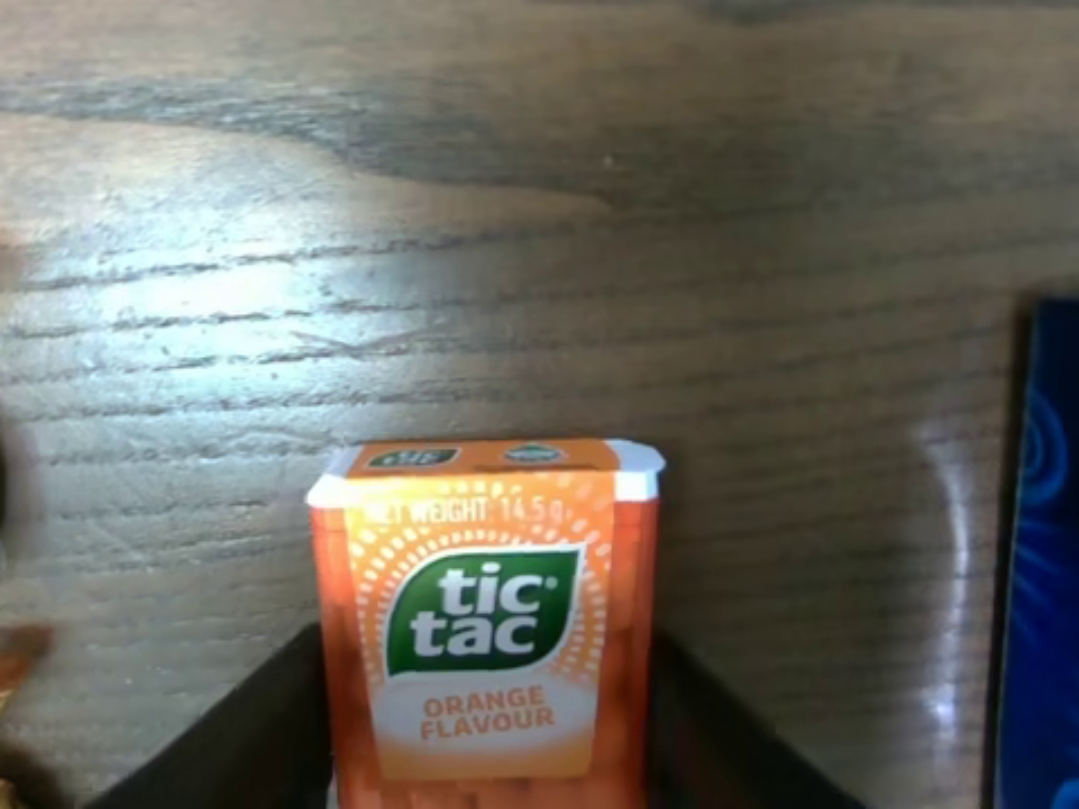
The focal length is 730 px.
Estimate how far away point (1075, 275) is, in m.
0.09
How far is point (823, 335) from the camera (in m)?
0.09
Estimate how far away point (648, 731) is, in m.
0.07
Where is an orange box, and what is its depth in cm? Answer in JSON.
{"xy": [484, 538], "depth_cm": 7.6}
